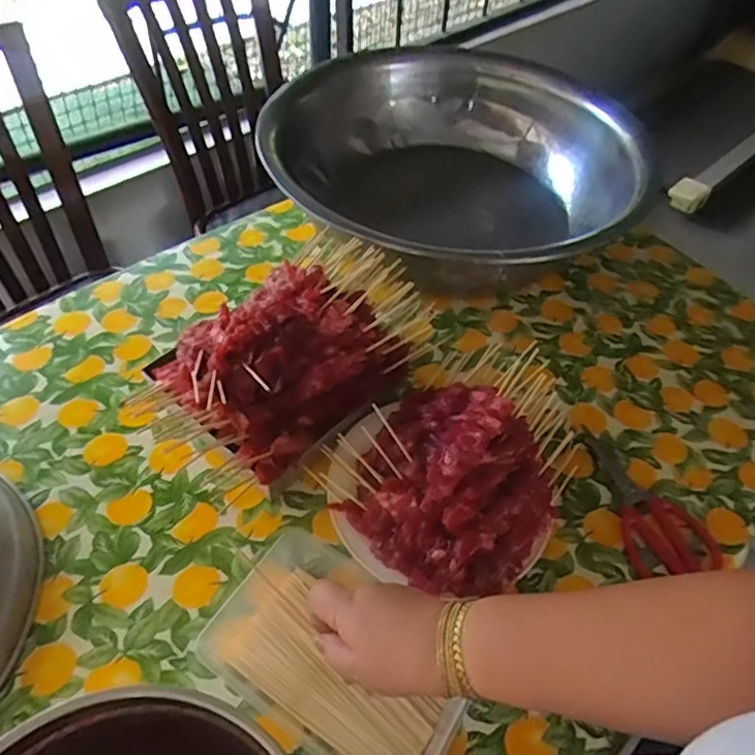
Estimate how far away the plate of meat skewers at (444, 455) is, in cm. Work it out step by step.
Edges: (312, 474), (574, 472)
Actual size ~ 29.6 cm
Apparent size = sqrt((574 - 312)**2 + (474 - 472)**2) = 262 px
Focal length ~ 610 px
Depth = focal length * actual size / apparent size = 610 * 29.6 / 262 = 68.9 cm
